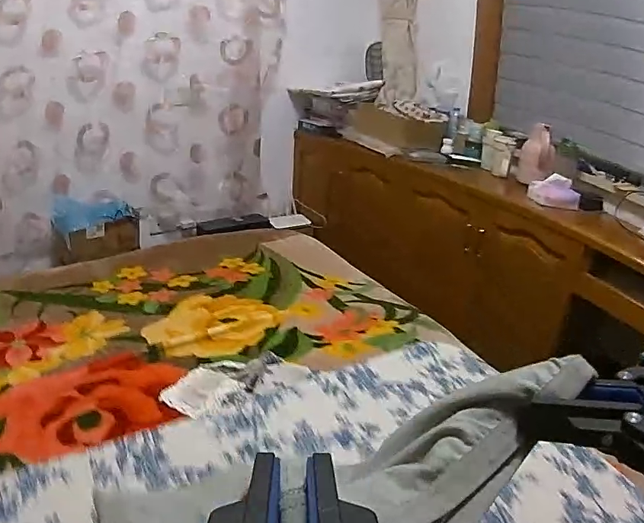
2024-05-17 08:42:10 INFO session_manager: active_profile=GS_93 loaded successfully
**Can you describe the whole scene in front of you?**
I see a bedroom with a bed covered by a brightly flowered blanket and a blue-and-white floral cloth, with a grey garment held up in the foreground. A long wooden cabinet runs along the right side, its top cluttered with bottles, boxes and a pack of tissues. A pale patterned curtain hangs at the back left, with a cardboard box holding something blue in front of it.

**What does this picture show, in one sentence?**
It shows gripper jaws and a grey piece of fabric above a bed with floral bedding, beside a cluttered wooden cabinet in a bedroom.

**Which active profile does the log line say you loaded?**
The active profile is GS_93.

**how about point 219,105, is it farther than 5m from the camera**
no

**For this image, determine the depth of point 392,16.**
1.98m

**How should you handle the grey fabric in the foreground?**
Grip the edges firmly and move slowly.

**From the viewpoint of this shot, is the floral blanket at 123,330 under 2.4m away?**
yes

